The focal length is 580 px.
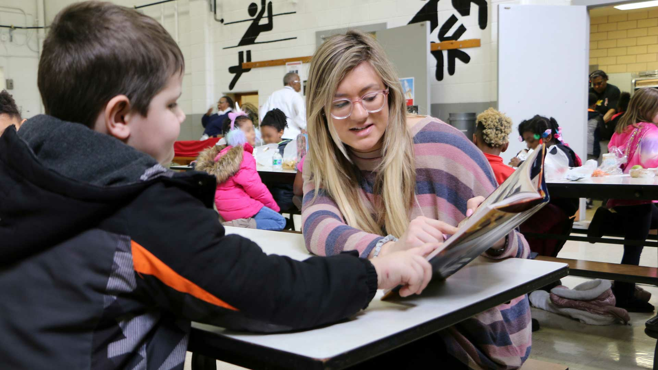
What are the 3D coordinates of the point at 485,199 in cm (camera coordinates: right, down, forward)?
(29, 3, 105)

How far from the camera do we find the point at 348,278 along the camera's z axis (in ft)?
2.53

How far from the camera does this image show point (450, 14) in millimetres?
6594

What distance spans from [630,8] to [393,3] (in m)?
3.65

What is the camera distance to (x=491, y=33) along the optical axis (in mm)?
6305

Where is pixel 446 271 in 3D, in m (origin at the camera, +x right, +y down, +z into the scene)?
(0.19, 0.14, 0.94)

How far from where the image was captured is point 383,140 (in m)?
1.36

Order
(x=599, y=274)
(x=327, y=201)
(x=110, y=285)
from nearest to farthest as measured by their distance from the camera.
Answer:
(x=110, y=285) < (x=327, y=201) < (x=599, y=274)

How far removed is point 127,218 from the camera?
67 cm

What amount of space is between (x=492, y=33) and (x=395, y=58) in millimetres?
1092

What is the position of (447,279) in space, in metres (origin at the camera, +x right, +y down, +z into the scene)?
(0.21, 0.17, 1.01)

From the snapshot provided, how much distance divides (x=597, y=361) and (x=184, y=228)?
230cm

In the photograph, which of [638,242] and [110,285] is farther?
[638,242]

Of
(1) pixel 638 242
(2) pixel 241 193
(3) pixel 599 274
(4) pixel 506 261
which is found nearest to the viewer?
(4) pixel 506 261

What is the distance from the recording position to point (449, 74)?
663 centimetres

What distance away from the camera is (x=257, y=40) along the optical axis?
844 cm

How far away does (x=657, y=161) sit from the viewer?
12.0 feet

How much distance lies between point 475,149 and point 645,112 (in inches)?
132

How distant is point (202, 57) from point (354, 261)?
8636mm

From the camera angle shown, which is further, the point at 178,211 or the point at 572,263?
the point at 572,263

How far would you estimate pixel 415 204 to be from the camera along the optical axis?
130 cm

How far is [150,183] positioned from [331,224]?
599mm

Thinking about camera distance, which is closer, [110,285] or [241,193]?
[110,285]
